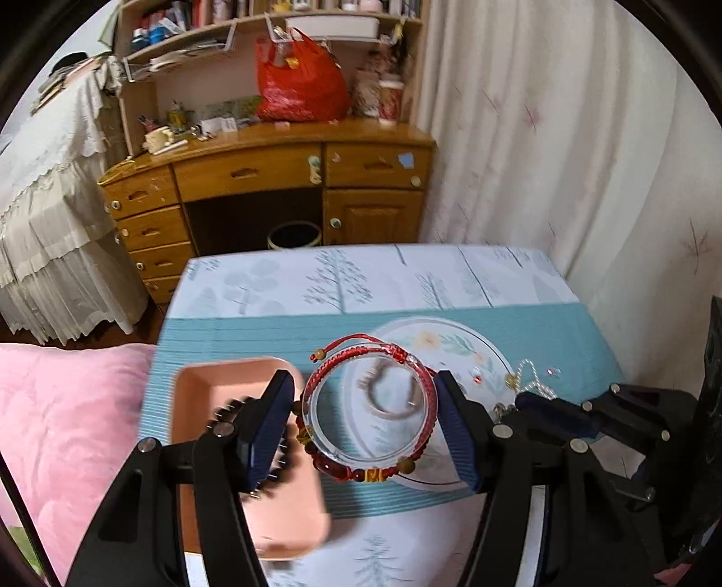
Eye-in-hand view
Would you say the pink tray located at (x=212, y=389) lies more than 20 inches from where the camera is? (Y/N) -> N.
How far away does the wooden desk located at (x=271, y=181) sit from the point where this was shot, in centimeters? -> 77.1 centimeters.
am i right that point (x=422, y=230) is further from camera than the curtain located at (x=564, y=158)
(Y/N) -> Y.
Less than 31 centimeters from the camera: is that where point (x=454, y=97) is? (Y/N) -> N.
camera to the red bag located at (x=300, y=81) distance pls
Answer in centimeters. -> 63.9 centimeters.
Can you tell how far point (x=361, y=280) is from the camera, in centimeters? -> 38.1 centimeters.
